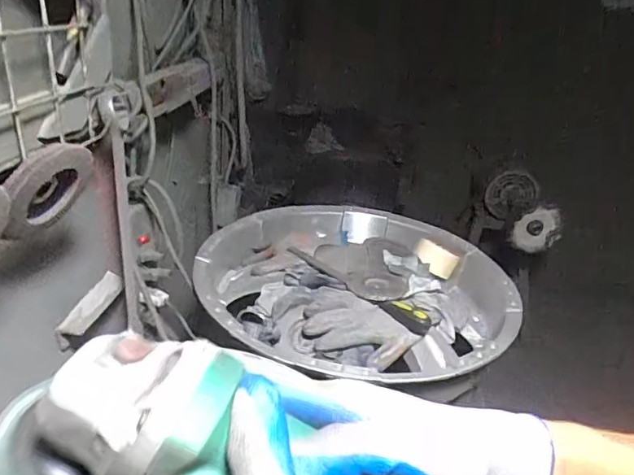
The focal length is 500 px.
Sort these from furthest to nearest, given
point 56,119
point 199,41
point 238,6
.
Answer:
point 238,6, point 199,41, point 56,119

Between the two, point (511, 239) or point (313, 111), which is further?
point (313, 111)

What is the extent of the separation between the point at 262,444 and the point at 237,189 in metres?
1.126

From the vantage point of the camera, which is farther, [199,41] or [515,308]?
[199,41]

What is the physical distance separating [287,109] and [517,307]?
63.58 inches

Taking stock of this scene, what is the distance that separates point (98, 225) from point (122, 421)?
457mm

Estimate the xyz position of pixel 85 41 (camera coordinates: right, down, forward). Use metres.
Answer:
(-0.229, -0.193, 0.489)

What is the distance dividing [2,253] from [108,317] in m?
0.198

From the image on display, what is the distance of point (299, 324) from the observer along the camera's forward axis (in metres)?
0.722

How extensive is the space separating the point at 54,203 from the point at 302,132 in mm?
1892

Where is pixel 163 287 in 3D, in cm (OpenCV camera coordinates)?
(-26.2, 8.6, 84.9)

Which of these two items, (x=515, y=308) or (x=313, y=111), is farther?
(x=313, y=111)

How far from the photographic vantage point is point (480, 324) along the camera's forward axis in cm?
85.9

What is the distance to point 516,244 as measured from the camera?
1768 millimetres

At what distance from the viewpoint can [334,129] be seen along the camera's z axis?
6.885 ft

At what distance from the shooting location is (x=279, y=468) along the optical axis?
0.217 metres

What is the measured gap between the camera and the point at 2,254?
462mm

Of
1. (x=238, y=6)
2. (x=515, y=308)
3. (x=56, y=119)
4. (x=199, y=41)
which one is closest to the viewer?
(x=56, y=119)

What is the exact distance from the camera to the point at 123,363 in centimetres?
25.7

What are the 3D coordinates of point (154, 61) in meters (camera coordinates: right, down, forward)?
(-0.286, -0.310, 0.871)

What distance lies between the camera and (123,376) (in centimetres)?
25.2

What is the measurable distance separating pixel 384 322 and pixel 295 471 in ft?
1.726

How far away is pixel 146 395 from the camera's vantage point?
0.241m
